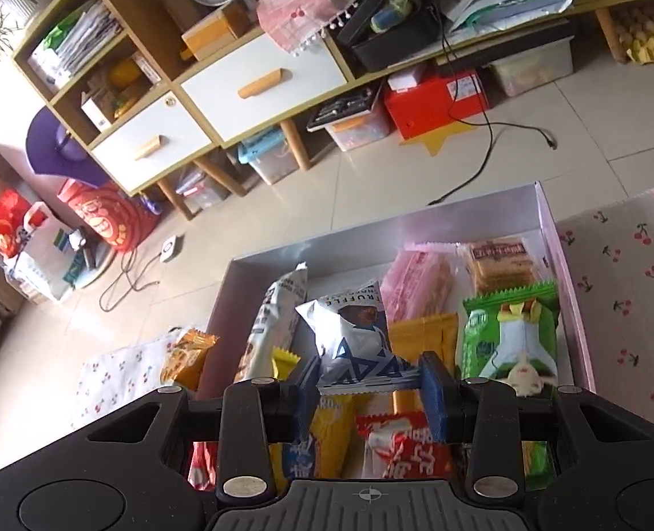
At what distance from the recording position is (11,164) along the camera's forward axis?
149.6 centimetres

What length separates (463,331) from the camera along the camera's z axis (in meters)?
0.222

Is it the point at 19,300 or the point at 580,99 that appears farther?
the point at 19,300

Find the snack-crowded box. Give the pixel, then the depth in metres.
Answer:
[506, 332], 0.197 metres

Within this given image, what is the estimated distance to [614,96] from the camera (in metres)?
0.726

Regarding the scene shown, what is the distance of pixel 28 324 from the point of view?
175.6 centimetres

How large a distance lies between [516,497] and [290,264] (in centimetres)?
29.7

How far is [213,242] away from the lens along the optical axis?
116.3 cm

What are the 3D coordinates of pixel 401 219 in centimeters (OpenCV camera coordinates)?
(5.1, -3.2, 29.1)

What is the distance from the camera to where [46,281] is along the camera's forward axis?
4.985ft

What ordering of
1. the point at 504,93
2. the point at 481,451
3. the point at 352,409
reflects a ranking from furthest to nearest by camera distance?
the point at 504,93
the point at 352,409
the point at 481,451

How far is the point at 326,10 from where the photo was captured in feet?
2.502

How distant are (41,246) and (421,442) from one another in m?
1.759

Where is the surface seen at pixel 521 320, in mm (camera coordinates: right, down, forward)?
(96, 28, 196)

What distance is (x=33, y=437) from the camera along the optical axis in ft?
3.821

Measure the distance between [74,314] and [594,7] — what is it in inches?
74.40

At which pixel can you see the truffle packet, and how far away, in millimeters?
(351, 340), 139 millimeters

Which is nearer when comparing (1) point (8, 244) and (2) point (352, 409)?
(2) point (352, 409)

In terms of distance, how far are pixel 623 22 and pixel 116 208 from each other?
1648 millimetres
